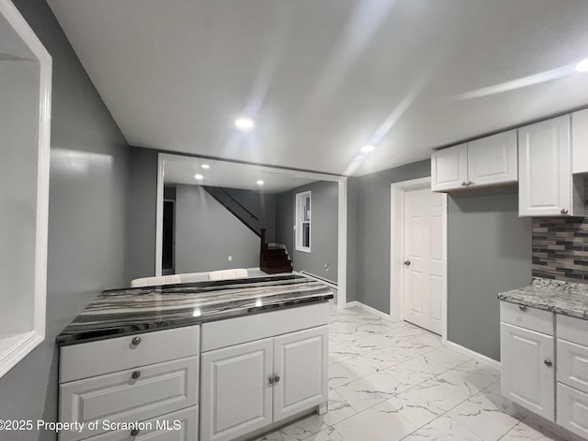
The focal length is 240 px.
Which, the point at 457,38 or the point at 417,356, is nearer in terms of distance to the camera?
the point at 457,38

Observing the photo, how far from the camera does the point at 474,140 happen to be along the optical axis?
250 centimetres

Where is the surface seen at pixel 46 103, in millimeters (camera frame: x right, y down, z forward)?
(-952, -449, 937)

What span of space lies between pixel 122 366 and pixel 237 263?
19.7 ft

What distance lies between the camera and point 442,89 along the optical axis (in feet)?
5.33

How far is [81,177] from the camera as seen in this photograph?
4.56 ft

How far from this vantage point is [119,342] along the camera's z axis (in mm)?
1210

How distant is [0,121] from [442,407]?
3.06 m

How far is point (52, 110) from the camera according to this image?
1.04 metres

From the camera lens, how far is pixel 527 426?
69.7 inches

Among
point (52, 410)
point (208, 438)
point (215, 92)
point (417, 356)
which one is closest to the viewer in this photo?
point (52, 410)

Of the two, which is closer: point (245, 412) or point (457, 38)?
point (457, 38)

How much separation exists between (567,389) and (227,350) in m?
2.21

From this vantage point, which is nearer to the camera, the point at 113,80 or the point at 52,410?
the point at 52,410

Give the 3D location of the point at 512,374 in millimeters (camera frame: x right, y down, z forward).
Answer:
(1671, 1174, 1858)

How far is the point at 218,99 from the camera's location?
1799 mm

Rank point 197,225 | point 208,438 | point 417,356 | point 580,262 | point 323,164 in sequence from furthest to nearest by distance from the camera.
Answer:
point 197,225 → point 323,164 → point 417,356 → point 580,262 → point 208,438

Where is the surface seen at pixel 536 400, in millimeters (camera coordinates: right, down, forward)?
(1720, 1273, 1720)

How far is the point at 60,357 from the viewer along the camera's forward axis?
1.11 meters

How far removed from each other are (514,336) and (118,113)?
11.9 ft

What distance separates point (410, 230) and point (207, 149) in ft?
10.1

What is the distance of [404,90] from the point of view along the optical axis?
64.4 inches

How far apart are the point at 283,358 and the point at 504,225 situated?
2.51 m
